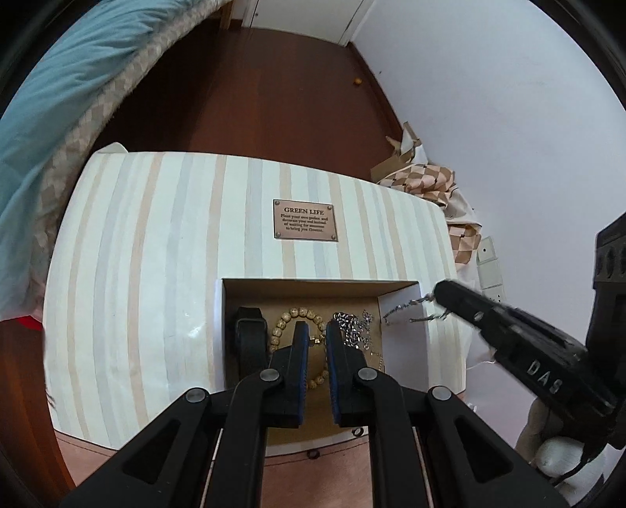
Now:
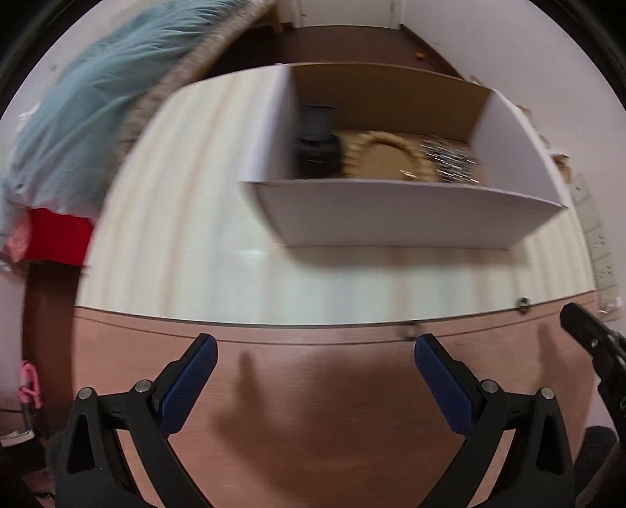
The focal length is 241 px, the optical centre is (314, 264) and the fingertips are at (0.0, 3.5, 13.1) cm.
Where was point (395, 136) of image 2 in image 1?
[312, 311]
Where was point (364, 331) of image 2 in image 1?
[284, 456]
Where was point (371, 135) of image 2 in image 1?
[291, 314]
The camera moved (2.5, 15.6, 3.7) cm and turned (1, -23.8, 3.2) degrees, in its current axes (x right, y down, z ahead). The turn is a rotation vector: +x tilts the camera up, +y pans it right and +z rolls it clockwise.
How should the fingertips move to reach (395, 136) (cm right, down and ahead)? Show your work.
Match in image 1: (312, 311)
Lens distortion: too large to triangulate
Depth ≈ 17.7 cm
Right of the camera ≈ 7.0 cm
Down from the camera ≈ -11.0 cm
Offset = (right, down, depth) − fingertips = (7.0, -11.0, 17.7) − (0.0, 3.5, 13.1) = (7.0, -14.5, 4.6) cm
If I closed now, would that point be between the fingertips? no
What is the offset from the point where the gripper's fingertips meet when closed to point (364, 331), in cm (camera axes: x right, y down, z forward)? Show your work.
Match in image 1: (284, 456)
Lens distortion: too large to triangulate
Depth ≈ 13.8 cm
Right of the camera ≈ 3.0 cm
Down from the camera ≈ 4.0 cm
Offset = (right, down, depth) − fingertips = (3.0, 4.0, 13.8) − (0.0, 3.5, 13.1) = (3.0, 0.5, 0.7) cm
If I closed now, would that point be between the fingertips? maybe
